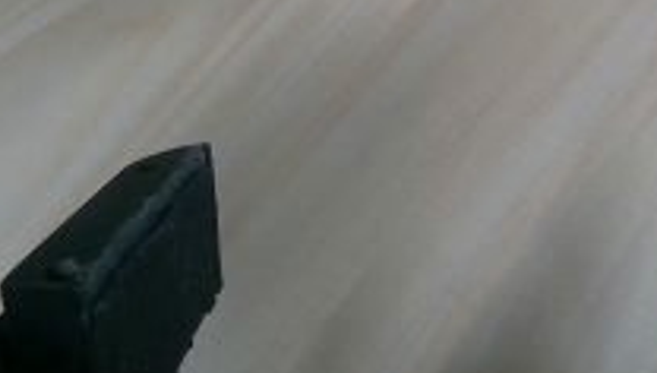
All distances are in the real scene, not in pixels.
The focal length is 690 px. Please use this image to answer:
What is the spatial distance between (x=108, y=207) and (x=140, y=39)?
3.82 inches

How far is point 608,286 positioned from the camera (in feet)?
0.45

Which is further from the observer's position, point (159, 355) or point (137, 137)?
point (137, 137)

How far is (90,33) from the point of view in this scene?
168 millimetres

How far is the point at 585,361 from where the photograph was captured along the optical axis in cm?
13.1

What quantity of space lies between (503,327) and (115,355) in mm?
85

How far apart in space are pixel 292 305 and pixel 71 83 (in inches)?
2.89

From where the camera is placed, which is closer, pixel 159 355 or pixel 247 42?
pixel 159 355

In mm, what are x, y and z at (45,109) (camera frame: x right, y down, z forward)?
(-63, -18, 161)

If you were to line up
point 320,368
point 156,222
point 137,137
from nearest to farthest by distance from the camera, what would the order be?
point 156,222
point 320,368
point 137,137

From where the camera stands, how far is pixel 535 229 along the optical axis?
0.14 metres

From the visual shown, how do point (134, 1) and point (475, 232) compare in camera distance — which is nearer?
point (475, 232)

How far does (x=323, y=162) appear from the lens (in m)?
0.15

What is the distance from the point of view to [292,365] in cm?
13.5

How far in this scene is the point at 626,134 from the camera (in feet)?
0.49

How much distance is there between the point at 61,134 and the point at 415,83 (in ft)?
0.26

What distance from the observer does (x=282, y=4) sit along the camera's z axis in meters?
0.17

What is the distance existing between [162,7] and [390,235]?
0.262ft

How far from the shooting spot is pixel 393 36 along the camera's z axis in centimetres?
16.3

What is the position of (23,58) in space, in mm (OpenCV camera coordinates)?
(-70, -30, 167)

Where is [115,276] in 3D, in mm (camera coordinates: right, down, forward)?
(-21, 9, 71)

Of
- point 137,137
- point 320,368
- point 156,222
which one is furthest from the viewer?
point 137,137

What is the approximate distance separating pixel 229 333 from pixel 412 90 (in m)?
0.07
